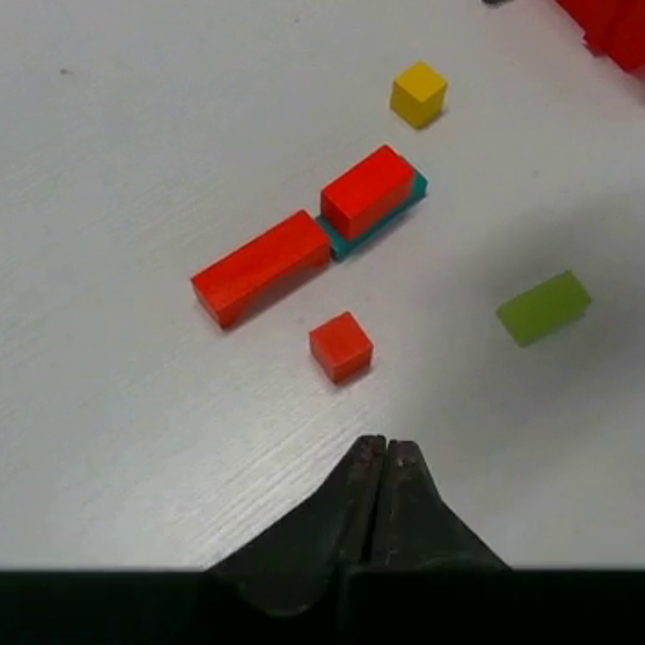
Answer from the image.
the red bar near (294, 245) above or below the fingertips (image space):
above
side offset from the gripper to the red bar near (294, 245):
left: 0.06m
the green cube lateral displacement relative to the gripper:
right: 0.08m
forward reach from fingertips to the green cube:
0.21m
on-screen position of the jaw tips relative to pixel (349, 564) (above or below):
above
